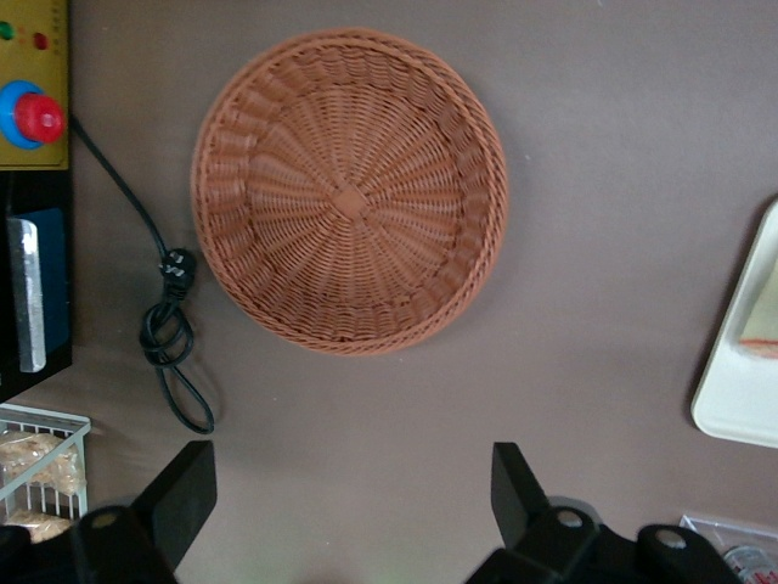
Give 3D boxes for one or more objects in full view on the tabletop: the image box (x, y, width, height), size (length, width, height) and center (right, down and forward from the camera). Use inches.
- brown wicker basket: [192, 29, 316, 325]; [11.1, 11.0, 2.4]; [-1.4, -3.4, 18.0] in
- black power cable: [71, 116, 144, 318]; [14.1, 3.6, 1.3]; [-9.9, -0.7, 20.2] in

